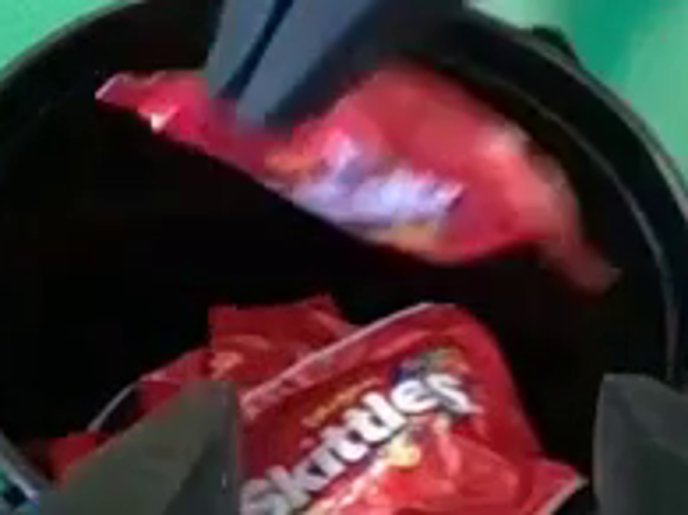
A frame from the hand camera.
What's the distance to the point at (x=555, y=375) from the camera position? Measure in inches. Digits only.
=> 10.2
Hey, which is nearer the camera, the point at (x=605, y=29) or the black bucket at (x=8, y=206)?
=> black bucket at (x=8, y=206)
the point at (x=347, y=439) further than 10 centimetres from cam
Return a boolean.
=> true
